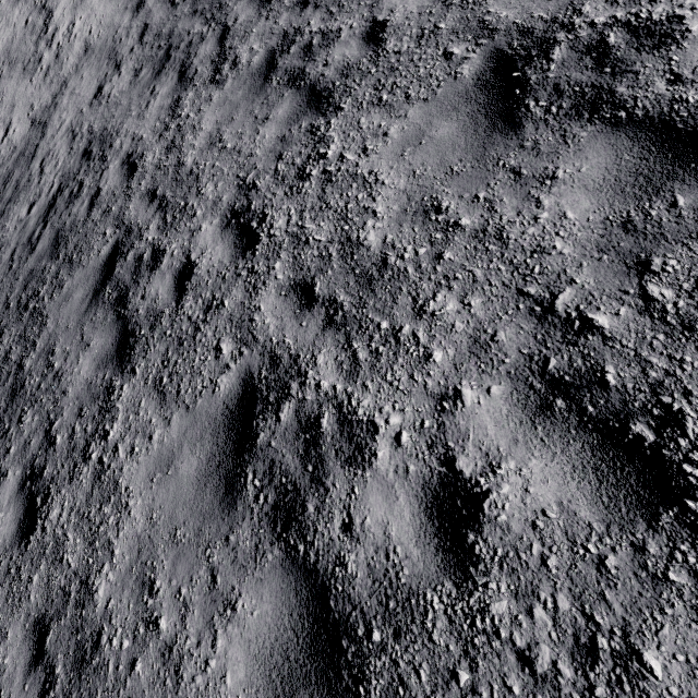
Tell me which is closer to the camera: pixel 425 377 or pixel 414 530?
pixel 414 530

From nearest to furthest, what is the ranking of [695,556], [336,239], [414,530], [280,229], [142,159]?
[695,556], [414,530], [336,239], [280,229], [142,159]

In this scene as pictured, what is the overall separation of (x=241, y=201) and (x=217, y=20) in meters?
5.83

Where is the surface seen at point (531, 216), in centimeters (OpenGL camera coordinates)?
(143, 104, -273)

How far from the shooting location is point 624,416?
2.01 metres

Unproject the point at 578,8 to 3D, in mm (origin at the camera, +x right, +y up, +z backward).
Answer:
(2184, 3242, -3320)

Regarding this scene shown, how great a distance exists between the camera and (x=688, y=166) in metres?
2.37

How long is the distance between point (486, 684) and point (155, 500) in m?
2.97

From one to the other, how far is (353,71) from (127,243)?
13.7ft

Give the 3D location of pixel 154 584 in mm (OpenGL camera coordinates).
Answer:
(-1655, -1998, -2967)

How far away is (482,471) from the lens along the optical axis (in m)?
2.22

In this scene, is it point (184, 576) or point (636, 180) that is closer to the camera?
point (636, 180)

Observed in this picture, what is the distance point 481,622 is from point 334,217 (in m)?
3.51

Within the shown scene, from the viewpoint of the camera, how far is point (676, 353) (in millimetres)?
2012

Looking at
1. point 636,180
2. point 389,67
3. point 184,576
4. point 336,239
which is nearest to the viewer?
point 636,180

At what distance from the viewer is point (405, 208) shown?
3.32 meters

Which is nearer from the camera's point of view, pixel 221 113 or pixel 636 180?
pixel 636 180

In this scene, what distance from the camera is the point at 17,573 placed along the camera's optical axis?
377 centimetres

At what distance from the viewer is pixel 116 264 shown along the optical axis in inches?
213

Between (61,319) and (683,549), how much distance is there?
7427 millimetres

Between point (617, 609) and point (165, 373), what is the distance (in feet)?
13.7

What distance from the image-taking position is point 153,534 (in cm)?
317

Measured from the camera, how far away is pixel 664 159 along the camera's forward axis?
246 cm
